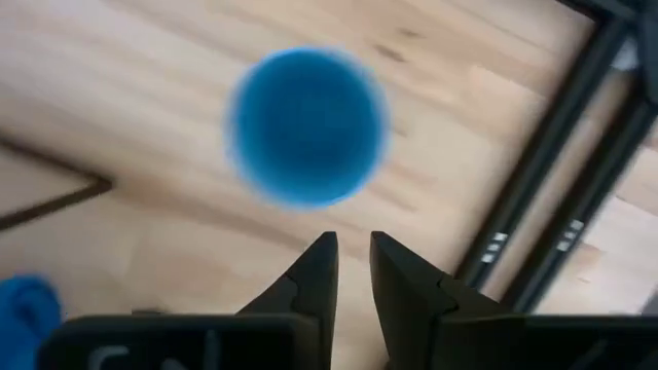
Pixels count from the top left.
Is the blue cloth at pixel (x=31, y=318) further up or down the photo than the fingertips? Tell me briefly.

In the photo, the blue cloth at pixel (x=31, y=318) appears further down.

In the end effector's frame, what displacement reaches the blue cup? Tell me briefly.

The blue cup is 2.2 cm left, 2.2 cm up and 9.3 cm forward.

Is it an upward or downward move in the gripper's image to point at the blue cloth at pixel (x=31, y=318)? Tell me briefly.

It has to go down to point at the blue cloth at pixel (x=31, y=318).

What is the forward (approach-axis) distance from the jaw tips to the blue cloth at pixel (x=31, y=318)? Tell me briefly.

About 13.2 cm, forward only.

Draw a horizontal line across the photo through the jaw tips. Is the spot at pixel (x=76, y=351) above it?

No.

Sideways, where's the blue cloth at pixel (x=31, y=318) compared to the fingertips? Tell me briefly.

Should be 26.7 cm left.

